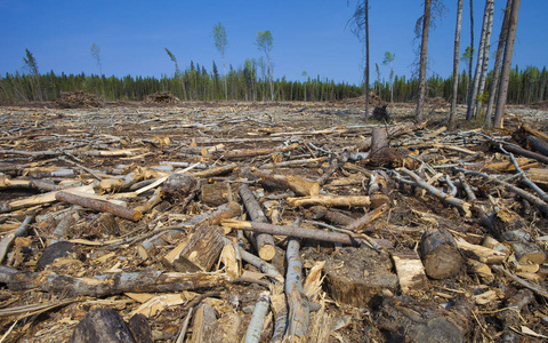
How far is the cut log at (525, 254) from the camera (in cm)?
258.2
